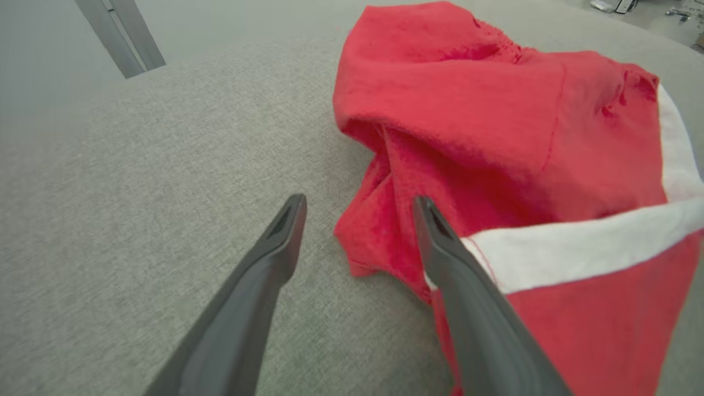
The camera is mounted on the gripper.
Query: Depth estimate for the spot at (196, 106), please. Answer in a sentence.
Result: Seen from the camera, the spot at (196, 106) lies at a depth of 204 millimeters.
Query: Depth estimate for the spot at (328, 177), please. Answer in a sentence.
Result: Seen from the camera, the spot at (328, 177) lies at a depth of 155 millimeters.
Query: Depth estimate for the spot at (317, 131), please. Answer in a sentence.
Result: Seen from the camera, the spot at (317, 131) lies at a depth of 180 millimeters.
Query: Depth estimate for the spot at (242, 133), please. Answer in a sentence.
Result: Seen from the camera, the spot at (242, 133) lies at a depth of 180 millimeters.
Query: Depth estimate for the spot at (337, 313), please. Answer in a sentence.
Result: Seen from the camera, the spot at (337, 313) lies at a depth of 112 millimeters.
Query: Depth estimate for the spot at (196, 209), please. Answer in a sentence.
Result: Seen from the camera, the spot at (196, 209) lies at a depth of 141 millimeters.
